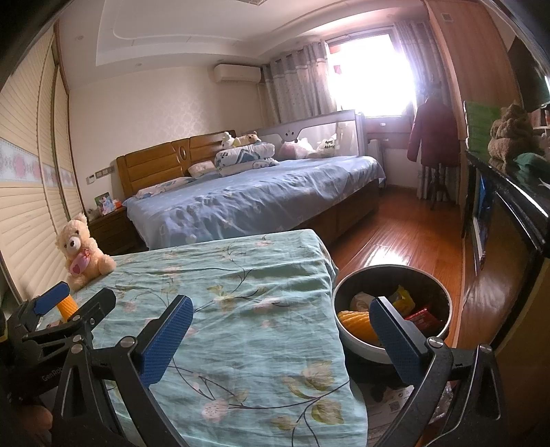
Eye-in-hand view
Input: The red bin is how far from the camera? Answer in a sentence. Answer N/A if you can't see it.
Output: N/A
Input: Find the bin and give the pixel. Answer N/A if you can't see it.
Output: (381, 280)
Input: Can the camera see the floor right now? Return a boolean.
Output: true
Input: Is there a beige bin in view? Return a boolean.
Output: false
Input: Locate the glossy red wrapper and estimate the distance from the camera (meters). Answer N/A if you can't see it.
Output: (423, 318), 0.26 m
